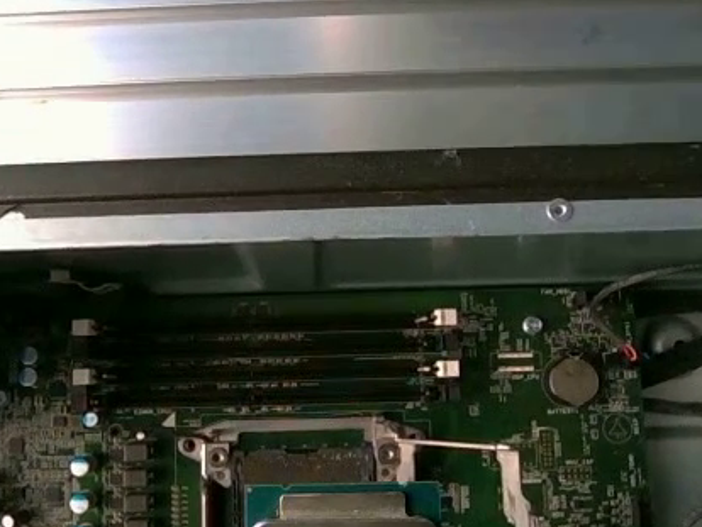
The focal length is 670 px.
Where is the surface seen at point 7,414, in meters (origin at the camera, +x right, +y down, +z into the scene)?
(-0.147, 0.065, 0.272)

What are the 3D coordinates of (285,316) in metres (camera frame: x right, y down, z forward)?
(-0.028, 0.023, 0.285)

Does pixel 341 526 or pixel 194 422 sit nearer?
pixel 341 526

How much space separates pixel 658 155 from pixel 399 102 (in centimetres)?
19.3

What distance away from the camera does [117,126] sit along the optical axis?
31.8 cm

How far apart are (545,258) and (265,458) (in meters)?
0.135

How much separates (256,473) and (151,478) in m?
0.044

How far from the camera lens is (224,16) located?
33.0 cm

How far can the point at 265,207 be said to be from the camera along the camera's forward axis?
14.1cm

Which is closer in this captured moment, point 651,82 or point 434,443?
point 434,443

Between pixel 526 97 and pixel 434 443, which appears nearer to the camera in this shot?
pixel 434 443

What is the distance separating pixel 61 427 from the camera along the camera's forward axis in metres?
0.273

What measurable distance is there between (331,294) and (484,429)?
0.085m

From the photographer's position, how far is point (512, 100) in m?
0.329

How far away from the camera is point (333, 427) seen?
27.7cm

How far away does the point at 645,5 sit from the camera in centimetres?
34.1

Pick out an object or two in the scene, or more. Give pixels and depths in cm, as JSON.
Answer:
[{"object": "cpu cover", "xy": [511, 502], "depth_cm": 27.7}, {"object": "thin lever rod", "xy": [451, 444], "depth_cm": 27.8}]

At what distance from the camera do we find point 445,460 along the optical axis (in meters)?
0.279
